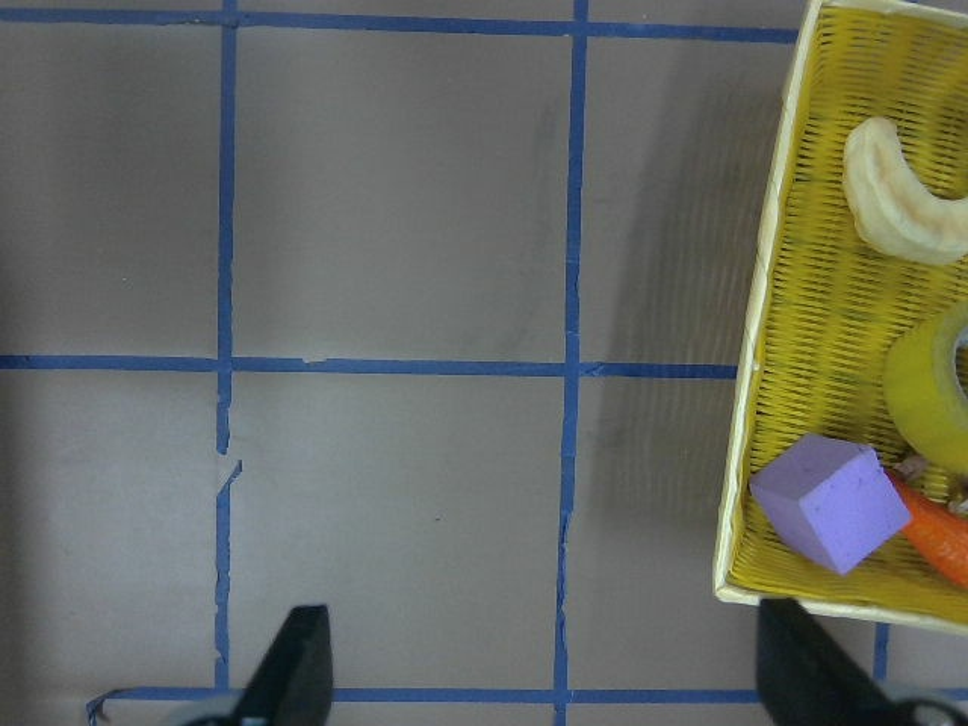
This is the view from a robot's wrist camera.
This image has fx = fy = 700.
**Question:** Could you work out the 3D offset from the gripper's fingertips to the tape? Three numbers please, in cm, along the camera axes: x right, y up, z backward.
**Answer:** (26.4, 3.5, -28.2)

